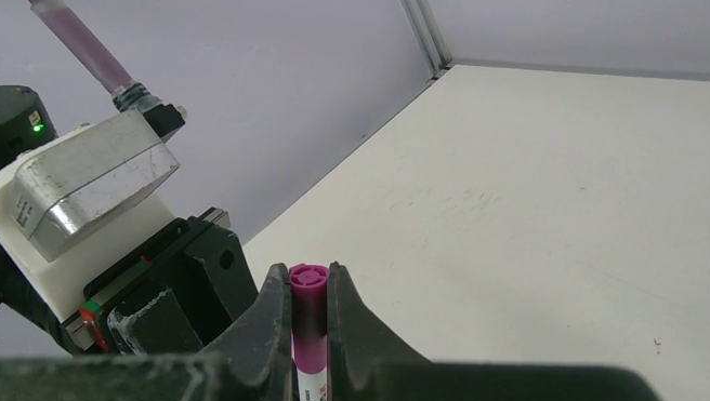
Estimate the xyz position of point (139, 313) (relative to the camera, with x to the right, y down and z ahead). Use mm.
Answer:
(-73, 38, 151)

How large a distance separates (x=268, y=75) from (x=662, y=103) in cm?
50.9

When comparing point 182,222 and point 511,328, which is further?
point 511,328

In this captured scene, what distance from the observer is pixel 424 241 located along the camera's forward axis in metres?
0.520

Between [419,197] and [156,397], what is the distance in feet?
1.834

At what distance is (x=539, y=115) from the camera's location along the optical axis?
594mm

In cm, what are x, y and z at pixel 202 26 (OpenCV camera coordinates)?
(-21.5, -24.6, 65.2)

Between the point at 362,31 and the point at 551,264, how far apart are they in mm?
519

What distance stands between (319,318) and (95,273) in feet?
0.360

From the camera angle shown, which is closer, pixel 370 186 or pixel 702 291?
pixel 702 291

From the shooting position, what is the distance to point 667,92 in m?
0.520

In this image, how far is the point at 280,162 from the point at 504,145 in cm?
36.6

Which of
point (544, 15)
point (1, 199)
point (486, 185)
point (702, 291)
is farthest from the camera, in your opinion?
point (544, 15)

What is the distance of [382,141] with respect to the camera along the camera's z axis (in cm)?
72.6

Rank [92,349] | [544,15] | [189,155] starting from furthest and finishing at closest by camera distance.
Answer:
[189,155], [544,15], [92,349]

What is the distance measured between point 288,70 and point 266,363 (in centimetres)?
71.4

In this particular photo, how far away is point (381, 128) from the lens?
0.772 meters

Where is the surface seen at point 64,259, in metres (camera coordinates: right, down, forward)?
(-0.099, 0.020, 0.150)

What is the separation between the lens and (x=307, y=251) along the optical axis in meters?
0.605

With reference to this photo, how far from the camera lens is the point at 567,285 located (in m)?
0.403

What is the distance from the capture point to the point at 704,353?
1.057 feet

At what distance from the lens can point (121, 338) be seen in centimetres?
15.0

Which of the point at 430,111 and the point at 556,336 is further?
the point at 430,111
